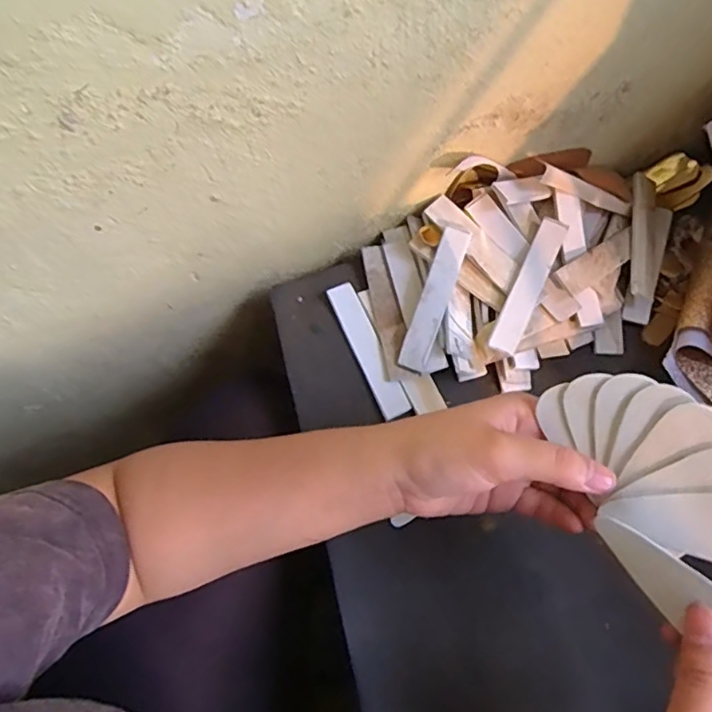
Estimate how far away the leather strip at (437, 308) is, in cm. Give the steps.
Endpoints: (458, 228), (409, 370)
Actual size ≈ 10.7 cm
Size in pixels = √((458 − 409)² + (370 − 228)²) = 150 px
Focal length ≈ 570 px
Depth = focal length × actual size / size in pixels = 570 × 10.7 / 150 = 40.7 cm
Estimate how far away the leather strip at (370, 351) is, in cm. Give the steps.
Endpoints: (336, 286), (400, 417)
Actual size ≈ 10.6 cm
Size in pixels = √((400 − 336)² + (417 − 286)²) = 146 px
Depth = focal length × actual size / size in pixels = 570 × 10.6 / 146 = 41.4 cm
